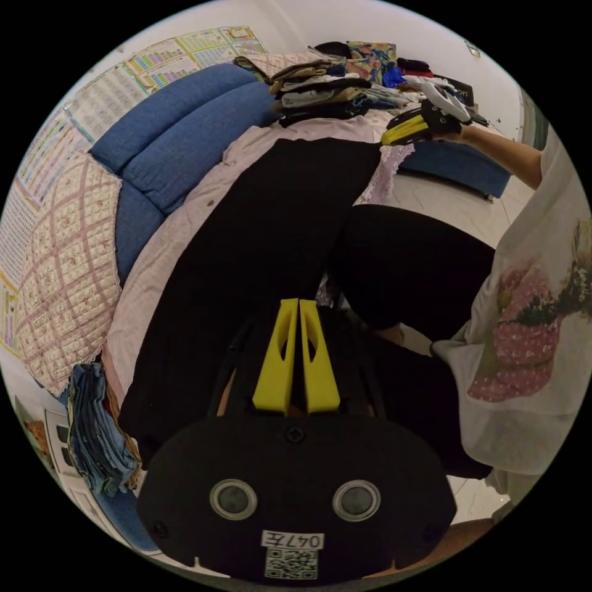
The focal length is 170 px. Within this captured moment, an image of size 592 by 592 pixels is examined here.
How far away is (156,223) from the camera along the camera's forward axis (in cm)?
72.4

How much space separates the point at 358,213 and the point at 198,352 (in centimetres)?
45.7

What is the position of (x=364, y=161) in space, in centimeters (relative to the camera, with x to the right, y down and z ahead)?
(21.1, -45.5, 42.9)

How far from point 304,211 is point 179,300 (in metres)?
0.402

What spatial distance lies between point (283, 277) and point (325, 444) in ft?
1.034

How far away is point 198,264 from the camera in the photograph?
431 millimetres

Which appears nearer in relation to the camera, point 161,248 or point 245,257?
point 245,257

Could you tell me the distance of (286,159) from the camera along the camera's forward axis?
51.2 cm

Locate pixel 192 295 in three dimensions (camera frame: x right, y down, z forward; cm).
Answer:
(-27.7, -2.0, 39.9)

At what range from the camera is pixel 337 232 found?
339mm

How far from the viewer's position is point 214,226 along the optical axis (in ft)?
1.550

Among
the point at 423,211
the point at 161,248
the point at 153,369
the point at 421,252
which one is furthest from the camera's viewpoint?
the point at 423,211

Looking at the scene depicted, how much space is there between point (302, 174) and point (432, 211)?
1369 mm

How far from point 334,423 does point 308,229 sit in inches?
14.72

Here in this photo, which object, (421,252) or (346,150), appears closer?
(421,252)

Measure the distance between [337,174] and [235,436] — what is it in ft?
1.869

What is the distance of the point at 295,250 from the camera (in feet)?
1.162

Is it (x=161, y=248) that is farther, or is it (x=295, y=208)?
(x=161, y=248)

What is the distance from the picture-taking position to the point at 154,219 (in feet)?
2.329

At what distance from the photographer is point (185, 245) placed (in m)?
0.558

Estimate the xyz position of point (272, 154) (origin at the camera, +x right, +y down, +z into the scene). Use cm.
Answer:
(-11.0, -61.3, 55.9)

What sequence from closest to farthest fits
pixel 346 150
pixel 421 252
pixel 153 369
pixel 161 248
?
pixel 421 252, pixel 153 369, pixel 346 150, pixel 161 248

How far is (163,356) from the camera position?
0.362m
